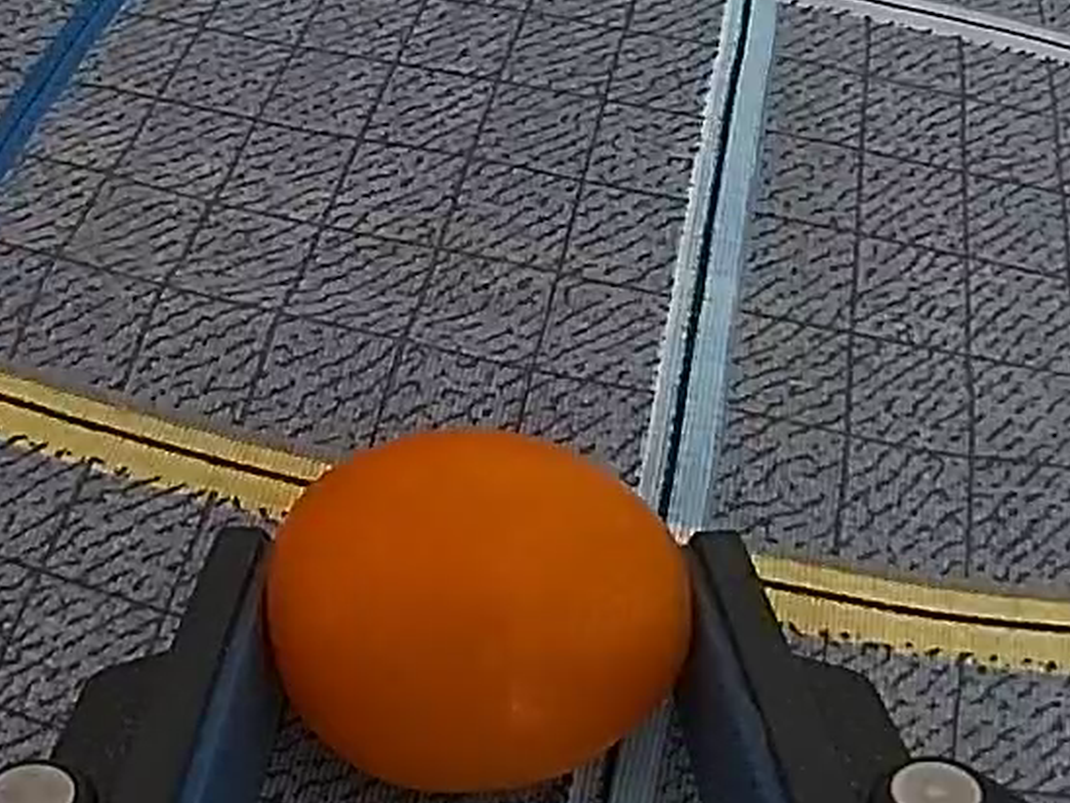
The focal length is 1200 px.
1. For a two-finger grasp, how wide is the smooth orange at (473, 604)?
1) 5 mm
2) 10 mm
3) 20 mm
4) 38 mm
4
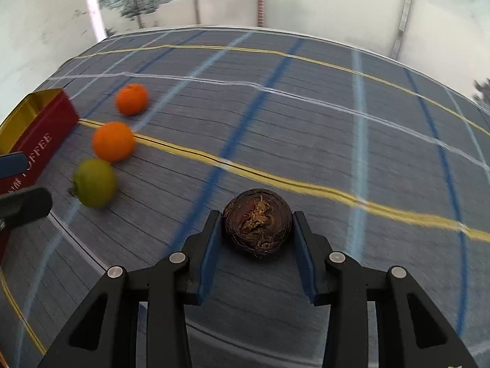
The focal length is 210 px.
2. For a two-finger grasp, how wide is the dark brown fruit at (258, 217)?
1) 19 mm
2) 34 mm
2
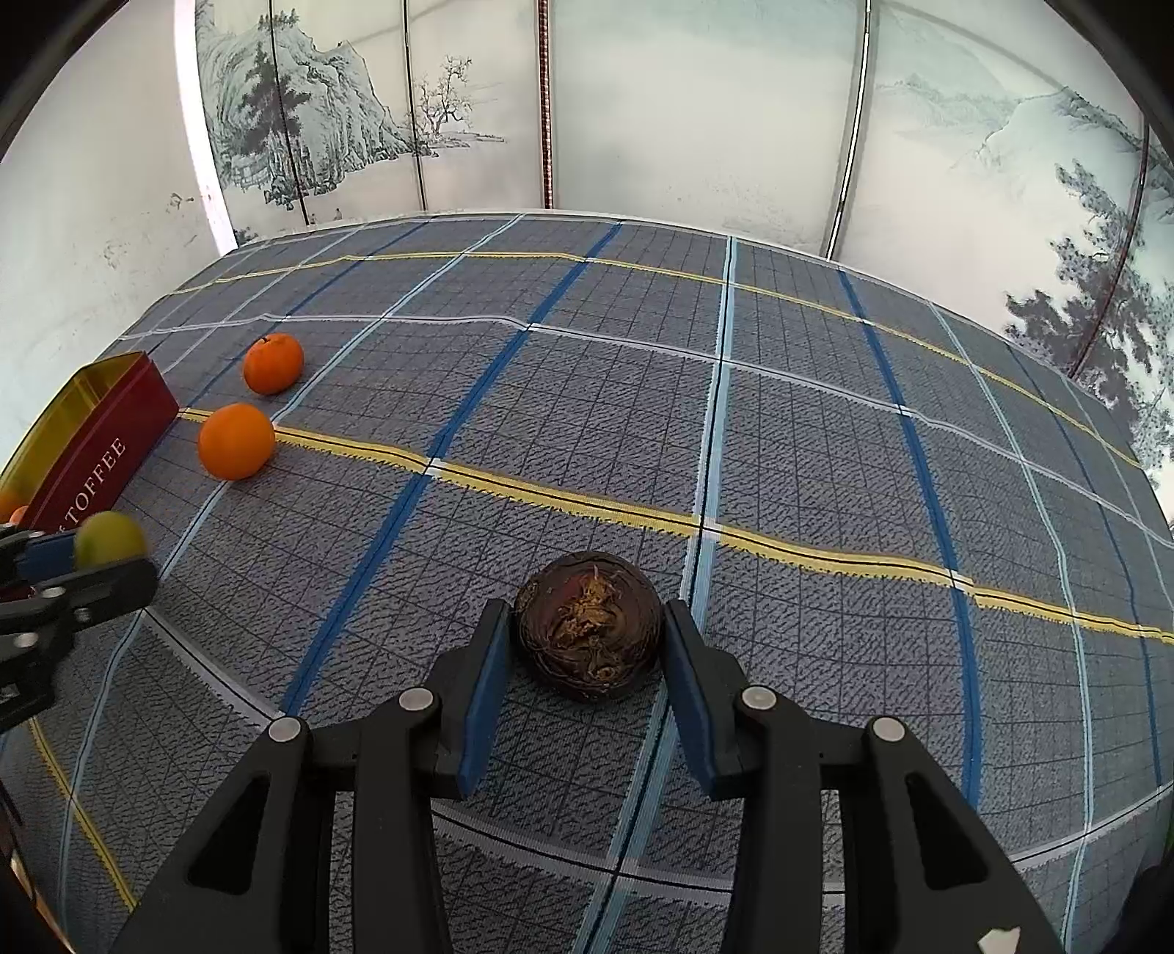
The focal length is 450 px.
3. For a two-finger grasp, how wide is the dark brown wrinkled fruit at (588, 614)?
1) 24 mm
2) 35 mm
2
